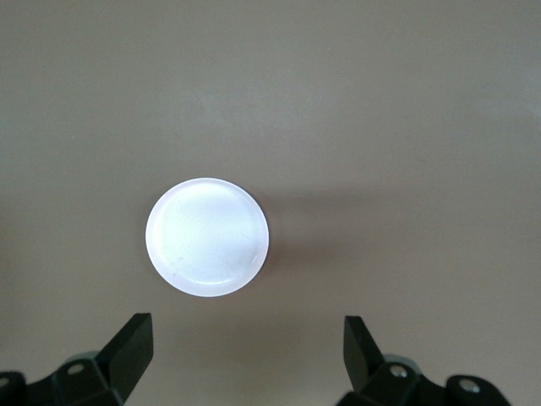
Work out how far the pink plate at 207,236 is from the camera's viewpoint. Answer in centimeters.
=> 51.2 cm.
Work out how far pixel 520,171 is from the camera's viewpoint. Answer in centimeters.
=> 51.5 cm.
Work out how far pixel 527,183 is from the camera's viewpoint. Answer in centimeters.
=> 51.9 cm.
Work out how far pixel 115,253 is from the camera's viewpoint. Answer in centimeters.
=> 51.1 cm.
